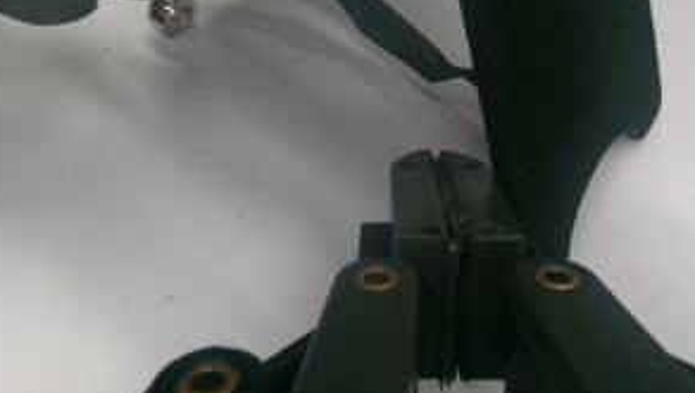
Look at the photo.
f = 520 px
- pixel (141, 103) depth: 135 millimeters.
- pixel (141, 353) camera depth: 106 millimeters.
- depth to pixel (308, 325): 106 millimeters.
- nearest to cam (pixel (127, 389)|pixel (410, 115)): Pixel (127, 389).
- sensor-to-pixel (531, 72) distance: 83 millimeters.
- depth of pixel (279, 63): 139 millimeters.
